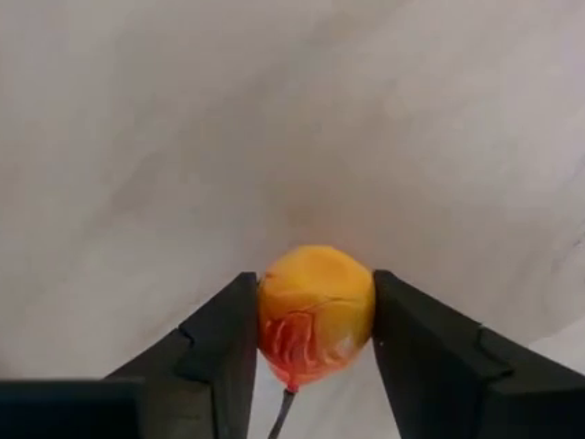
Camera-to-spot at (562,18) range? 11.0 cm
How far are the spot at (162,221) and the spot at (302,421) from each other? 7.3 cm
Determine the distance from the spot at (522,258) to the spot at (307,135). 6.5 cm
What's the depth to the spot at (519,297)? 12.1 cm
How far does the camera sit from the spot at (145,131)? 12.5 cm
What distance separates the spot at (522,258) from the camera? 11.9 cm
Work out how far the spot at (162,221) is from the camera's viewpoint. 12.9 cm
